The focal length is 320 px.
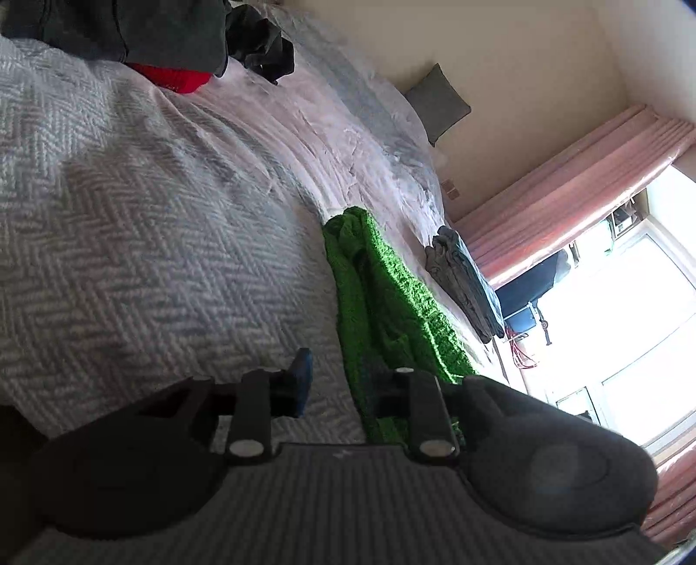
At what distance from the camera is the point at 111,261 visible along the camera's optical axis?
0.391ft

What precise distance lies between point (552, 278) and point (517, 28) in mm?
1740

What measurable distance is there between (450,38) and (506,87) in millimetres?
511

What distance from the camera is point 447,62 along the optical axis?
169.9 centimetres

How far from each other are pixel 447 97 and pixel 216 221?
214.0cm

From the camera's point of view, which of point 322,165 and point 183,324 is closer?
point 183,324

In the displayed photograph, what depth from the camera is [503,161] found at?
6.879ft

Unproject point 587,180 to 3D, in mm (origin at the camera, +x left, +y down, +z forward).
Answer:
(-1595, -637, 1608)

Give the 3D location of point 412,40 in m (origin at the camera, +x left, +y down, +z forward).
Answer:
(-0.437, -1.510, 1.625)

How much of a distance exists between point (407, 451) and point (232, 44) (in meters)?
0.624

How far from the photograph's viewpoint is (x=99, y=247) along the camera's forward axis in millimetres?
119

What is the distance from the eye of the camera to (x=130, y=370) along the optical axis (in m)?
0.105

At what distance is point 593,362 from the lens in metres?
1.731

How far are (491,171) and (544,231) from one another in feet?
2.377

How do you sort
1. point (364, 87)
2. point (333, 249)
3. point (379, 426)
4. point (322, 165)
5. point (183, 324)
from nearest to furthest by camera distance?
point (183, 324) → point (379, 426) → point (333, 249) → point (322, 165) → point (364, 87)

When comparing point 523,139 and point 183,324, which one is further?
point 523,139

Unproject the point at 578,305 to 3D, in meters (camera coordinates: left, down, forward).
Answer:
(-1.831, 0.214, 2.042)

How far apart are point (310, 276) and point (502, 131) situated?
2.318 metres

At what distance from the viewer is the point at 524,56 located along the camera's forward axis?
1.585 m

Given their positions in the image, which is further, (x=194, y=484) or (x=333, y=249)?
(x=333, y=249)

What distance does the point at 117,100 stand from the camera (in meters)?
0.184

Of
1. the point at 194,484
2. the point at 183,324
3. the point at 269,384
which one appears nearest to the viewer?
the point at 194,484

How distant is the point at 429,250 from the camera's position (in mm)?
935
